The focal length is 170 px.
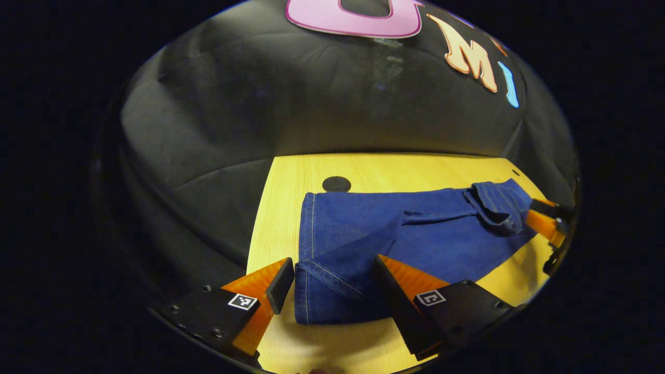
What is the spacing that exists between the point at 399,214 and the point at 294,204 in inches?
6.49

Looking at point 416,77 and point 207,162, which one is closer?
point 416,77

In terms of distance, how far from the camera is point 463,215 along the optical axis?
0.215 m

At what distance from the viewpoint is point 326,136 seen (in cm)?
34.8

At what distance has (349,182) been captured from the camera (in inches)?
12.30

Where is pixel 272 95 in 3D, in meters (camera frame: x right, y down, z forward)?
(-0.109, -0.200, 0.247)

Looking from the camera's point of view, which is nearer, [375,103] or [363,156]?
[375,103]

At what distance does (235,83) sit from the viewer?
202 mm

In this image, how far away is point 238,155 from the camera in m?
0.334

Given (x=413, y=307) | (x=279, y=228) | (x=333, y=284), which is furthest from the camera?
(x=279, y=228)

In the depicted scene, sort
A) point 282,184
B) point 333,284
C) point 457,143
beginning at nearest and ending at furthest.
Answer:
point 333,284
point 282,184
point 457,143

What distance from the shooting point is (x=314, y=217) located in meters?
0.226

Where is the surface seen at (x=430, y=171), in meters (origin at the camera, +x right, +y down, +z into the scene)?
(0.245, -0.055, 0.355)

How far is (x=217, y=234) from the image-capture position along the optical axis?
440 mm

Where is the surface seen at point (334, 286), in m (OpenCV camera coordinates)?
(0.004, 0.110, 0.143)

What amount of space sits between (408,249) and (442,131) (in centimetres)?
39.4

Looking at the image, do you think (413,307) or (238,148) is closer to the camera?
(413,307)

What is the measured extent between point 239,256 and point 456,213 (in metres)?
0.642

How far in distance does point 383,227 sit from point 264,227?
0.170 meters

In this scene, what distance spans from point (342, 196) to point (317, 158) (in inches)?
6.30

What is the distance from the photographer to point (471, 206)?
0.762 ft

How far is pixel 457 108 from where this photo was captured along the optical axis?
0.303 meters

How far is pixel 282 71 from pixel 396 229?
0.342 meters
